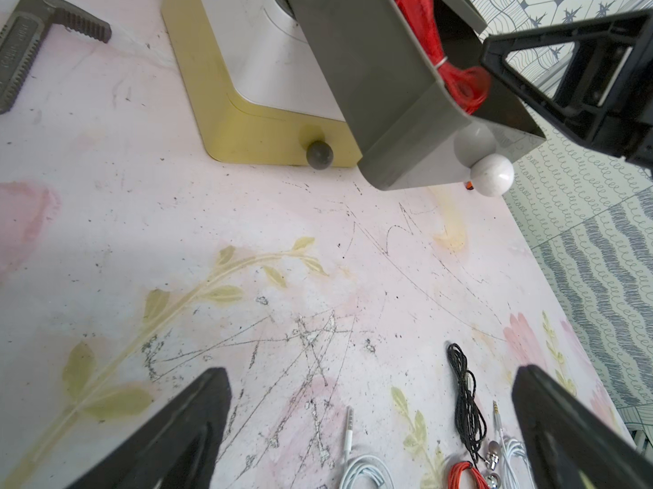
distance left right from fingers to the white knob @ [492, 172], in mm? 81 mm to the right, roughly.
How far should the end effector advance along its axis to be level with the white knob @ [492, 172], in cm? It's 12.9 cm.
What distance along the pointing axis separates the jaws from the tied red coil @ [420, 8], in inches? The tied red coil @ [420, 8] is 6.0 in ahead.
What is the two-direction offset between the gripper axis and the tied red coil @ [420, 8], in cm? Aligning the claw with the tied red coil @ [420, 8] in the end effector's frame takes 3.0 cm to the right and 10.9 cm up.
